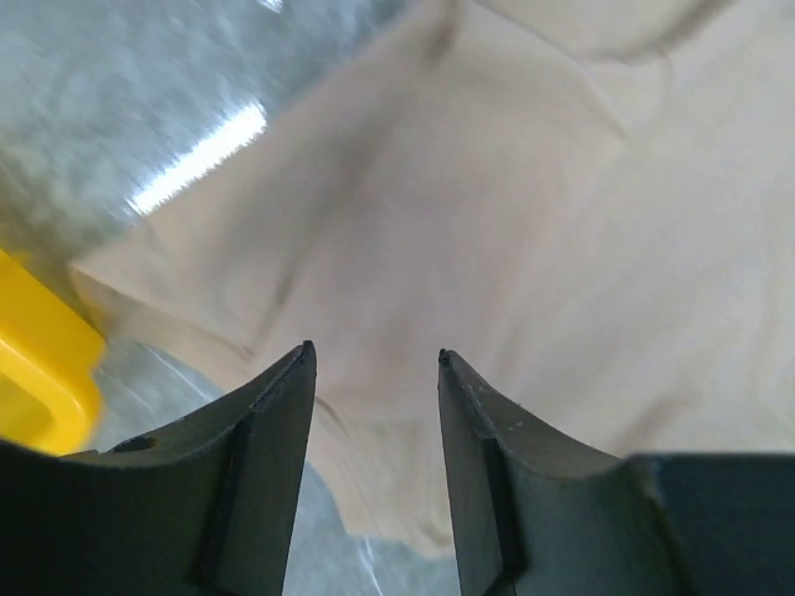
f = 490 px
- the tan cloth located at (519,193) horizontal side vs hand: Right.
- TCP to the tan cloth located at (519,193) along tool axis: 10 centimetres.
